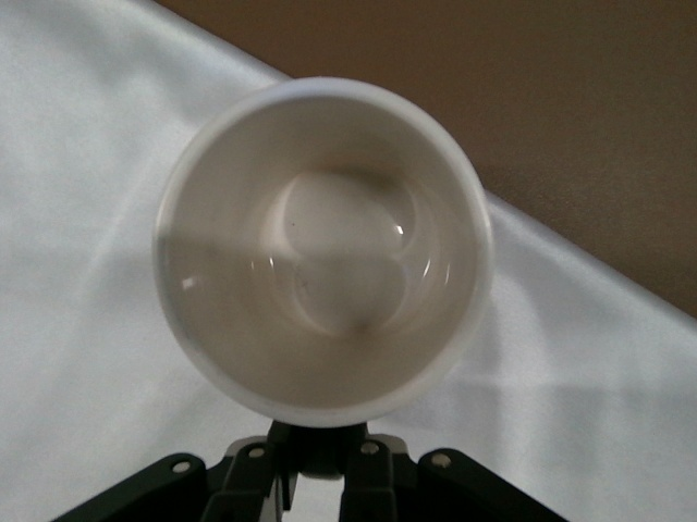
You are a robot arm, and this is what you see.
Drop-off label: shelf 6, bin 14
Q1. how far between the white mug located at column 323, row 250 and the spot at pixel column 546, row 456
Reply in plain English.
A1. Close to 14.1 cm.

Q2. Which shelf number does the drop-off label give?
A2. Shelf 6

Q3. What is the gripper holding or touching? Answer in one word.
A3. Cup

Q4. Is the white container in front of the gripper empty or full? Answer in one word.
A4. Empty

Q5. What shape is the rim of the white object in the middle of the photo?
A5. Round, like a circle

